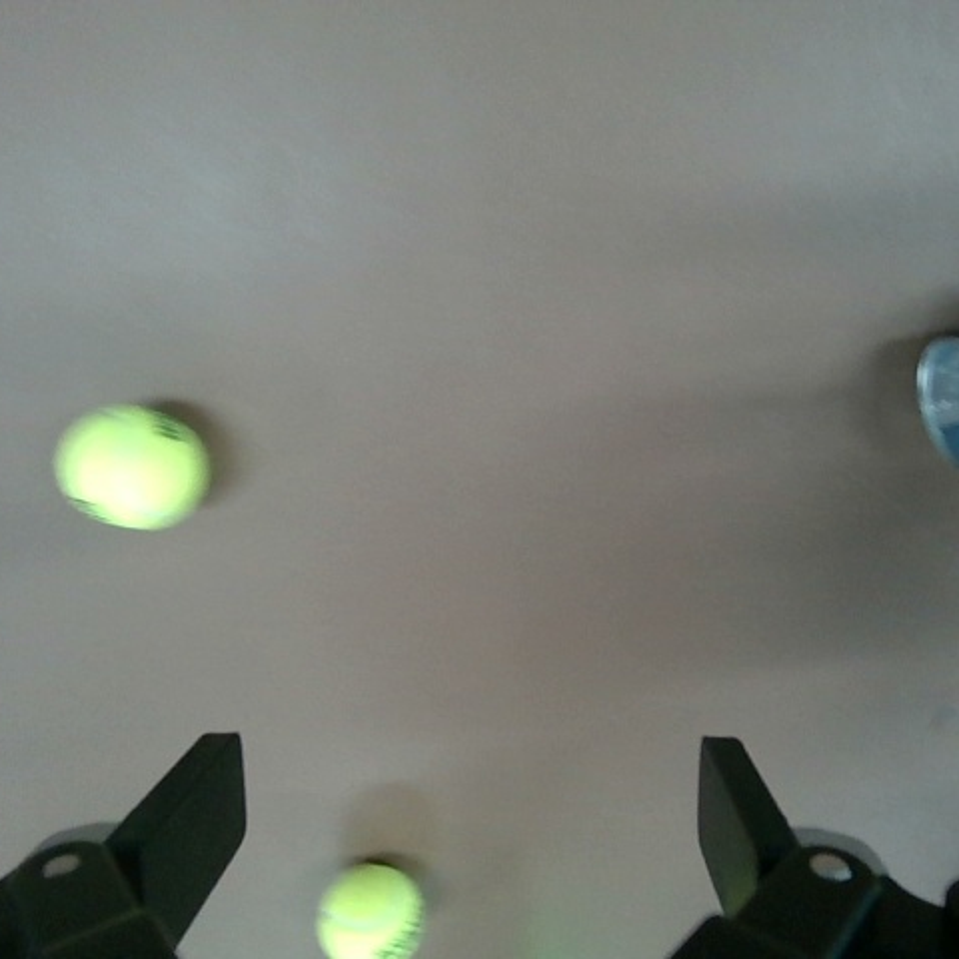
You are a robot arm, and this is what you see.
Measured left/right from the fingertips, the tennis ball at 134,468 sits 192 millimeters left.
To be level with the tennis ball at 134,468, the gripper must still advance 245 millimeters.
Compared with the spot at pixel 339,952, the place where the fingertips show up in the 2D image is higher.
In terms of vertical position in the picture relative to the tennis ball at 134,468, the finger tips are further down.
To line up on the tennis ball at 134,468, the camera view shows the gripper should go up.
